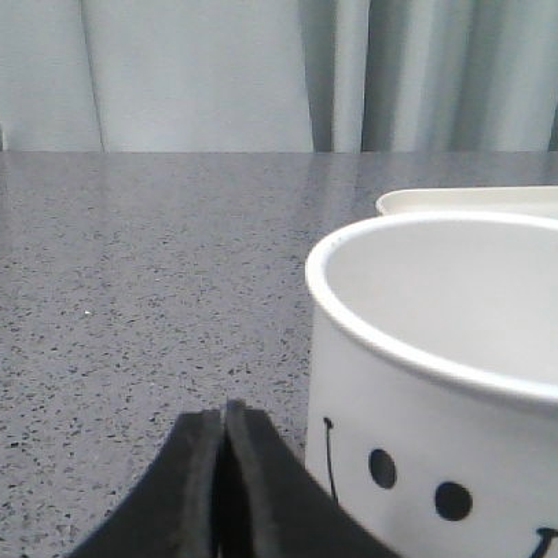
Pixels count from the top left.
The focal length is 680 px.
Query: What's the hand-relative offset to the white mug at (481, 455), in centimeters?
Result: right: 4.7, up: 0.3 and forward: 0.7
Query: Test item: indicate whether the plate at (522, 202) is located left or right of the gripper.
Result: right
